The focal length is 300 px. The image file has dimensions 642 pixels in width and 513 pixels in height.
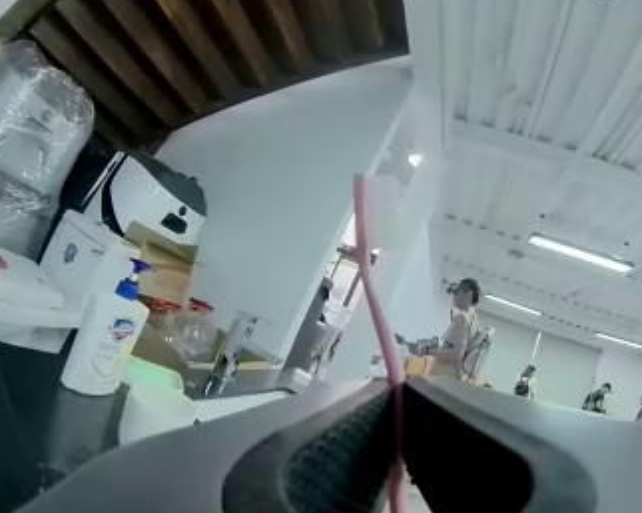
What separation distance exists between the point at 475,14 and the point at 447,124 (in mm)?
809

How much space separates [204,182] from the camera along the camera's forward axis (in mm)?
1906

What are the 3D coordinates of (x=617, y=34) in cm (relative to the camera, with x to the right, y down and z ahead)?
(147.0, -118.7, 83.9)

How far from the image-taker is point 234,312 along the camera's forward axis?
1553 millimetres

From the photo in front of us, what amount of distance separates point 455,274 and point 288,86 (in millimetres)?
3875

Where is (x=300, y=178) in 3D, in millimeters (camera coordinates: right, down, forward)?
(-127, -439, 1702)

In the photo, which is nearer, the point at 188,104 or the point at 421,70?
the point at 421,70

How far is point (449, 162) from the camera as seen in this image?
2432 mm

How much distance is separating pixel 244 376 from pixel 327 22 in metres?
1.82

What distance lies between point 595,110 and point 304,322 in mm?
2470

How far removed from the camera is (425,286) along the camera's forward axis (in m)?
4.70

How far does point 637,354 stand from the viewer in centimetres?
363.1

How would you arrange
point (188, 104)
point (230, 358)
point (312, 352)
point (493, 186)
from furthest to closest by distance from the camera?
point (493, 186) → point (312, 352) → point (188, 104) → point (230, 358)

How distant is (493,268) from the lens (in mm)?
4350

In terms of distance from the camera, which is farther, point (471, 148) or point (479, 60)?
point (471, 148)

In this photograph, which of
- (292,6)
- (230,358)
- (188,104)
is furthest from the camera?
(188,104)

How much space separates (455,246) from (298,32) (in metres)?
3.73

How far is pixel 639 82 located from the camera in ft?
3.14

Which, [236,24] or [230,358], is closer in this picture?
[230,358]

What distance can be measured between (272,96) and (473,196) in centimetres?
233.9

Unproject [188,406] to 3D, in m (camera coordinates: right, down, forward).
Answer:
(-0.163, 0.175, 0.343)

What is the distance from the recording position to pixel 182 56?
171.2 cm

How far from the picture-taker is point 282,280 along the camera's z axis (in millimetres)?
1536
